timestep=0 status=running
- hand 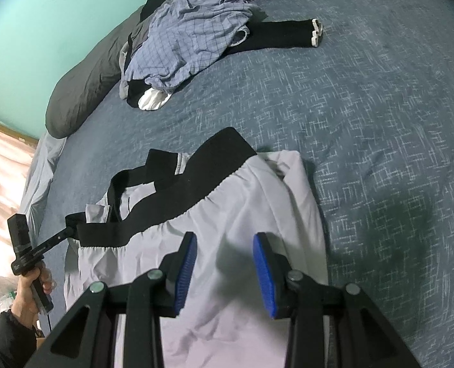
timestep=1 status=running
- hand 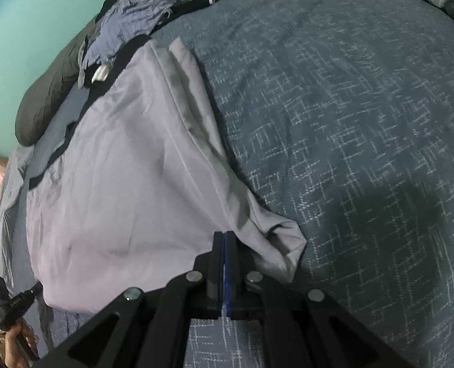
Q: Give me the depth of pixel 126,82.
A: The camera is 0.19 m from pixel 126,82.
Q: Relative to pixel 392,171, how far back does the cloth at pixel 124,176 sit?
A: Around 0.07 m, I think.
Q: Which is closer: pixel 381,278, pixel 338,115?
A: Pixel 381,278, I think.
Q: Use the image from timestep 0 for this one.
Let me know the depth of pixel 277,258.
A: Close to 0.09 m.
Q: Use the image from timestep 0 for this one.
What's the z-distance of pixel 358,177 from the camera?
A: Depth: 0.15 m.
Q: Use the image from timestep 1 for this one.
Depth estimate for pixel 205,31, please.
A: Around 0.22 m.
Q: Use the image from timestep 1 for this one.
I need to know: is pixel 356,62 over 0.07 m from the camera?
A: yep
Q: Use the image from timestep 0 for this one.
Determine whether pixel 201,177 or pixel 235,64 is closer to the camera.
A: Pixel 201,177 is closest.
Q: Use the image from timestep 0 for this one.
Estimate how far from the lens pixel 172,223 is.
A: It's about 0.19 m away.
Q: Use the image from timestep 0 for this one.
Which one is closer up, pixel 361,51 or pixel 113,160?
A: It's pixel 361,51.
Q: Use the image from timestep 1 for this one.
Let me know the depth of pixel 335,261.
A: Roughly 0.08 m from the viewpoint.
